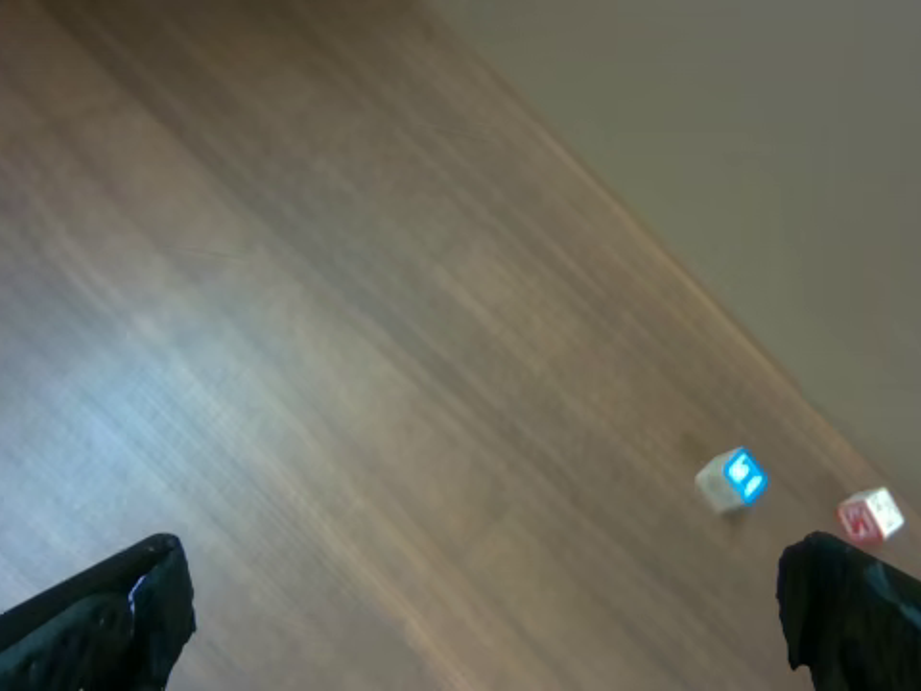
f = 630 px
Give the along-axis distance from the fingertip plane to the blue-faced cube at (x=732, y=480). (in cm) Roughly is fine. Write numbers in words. Twenty-eight centimetres
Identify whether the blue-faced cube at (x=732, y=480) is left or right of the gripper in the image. Right
